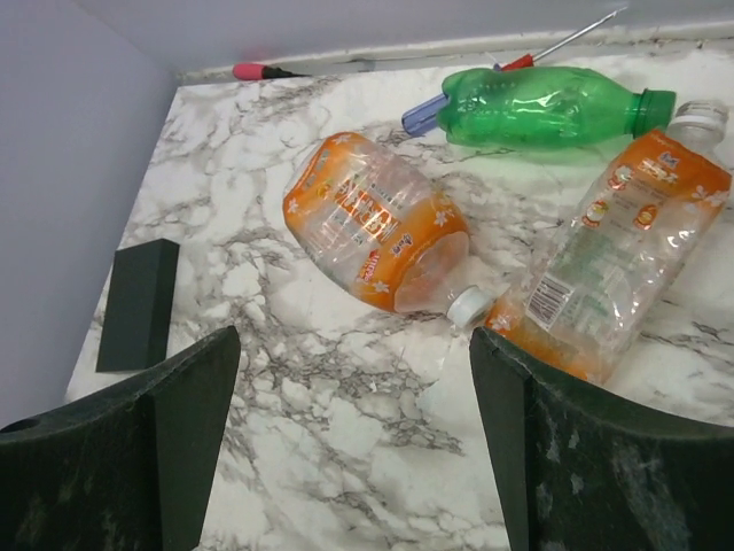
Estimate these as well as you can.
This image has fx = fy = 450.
Which way should I slide the crop box to centre the green plastic bottle at pixel (533, 108), right or left?
right

Loading items starting from the right side of the image, is the green plastic bottle at pixel (533, 108) loaded after or before the green cap at pixel (656, 102)?
after

If the green cap at pixel (656, 102) were pushed sideways toward the image's middle, would it go left or right?
left

